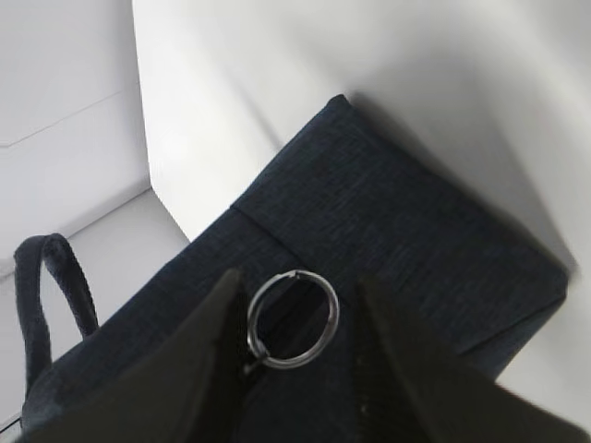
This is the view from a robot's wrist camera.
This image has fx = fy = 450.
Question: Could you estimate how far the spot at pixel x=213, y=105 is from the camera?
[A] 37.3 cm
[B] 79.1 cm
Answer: A

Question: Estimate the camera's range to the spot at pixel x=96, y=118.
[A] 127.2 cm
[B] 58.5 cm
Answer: B

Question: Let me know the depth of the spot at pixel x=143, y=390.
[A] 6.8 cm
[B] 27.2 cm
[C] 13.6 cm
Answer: A

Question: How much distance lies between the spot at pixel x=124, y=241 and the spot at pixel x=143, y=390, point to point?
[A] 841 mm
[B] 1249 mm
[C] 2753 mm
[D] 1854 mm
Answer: A

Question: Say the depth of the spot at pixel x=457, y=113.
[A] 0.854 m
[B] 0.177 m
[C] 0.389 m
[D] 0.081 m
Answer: B

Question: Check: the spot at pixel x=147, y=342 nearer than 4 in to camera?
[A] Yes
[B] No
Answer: B

